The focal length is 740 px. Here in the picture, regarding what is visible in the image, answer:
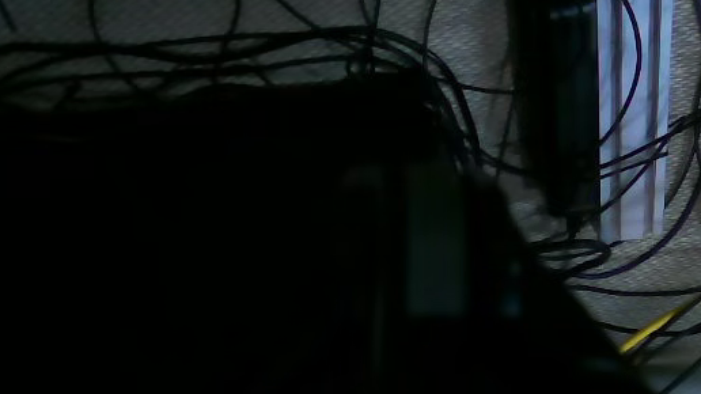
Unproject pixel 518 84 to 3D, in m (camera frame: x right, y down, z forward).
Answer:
(0.151, -0.099, 0.657)

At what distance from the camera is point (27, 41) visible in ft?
2.198

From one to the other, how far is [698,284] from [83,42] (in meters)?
0.650

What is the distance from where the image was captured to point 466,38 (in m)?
0.649

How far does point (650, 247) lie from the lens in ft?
2.435

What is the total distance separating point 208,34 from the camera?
2.169ft

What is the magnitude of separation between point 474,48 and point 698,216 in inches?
11.58

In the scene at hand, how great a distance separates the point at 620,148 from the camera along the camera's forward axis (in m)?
0.627

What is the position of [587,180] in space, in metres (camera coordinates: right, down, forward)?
(0.210, -0.015, 0.640)

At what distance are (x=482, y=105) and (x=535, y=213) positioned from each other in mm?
118

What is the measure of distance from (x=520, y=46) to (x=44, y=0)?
403mm

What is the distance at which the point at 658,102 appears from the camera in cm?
61.1

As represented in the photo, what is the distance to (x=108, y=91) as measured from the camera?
687 mm

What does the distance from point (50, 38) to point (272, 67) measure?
188 mm

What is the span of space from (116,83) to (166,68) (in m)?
0.048

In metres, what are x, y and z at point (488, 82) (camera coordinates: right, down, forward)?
(0.125, -0.102, 0.663)

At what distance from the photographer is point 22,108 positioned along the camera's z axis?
27.44 inches

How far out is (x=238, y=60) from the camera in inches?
26.32
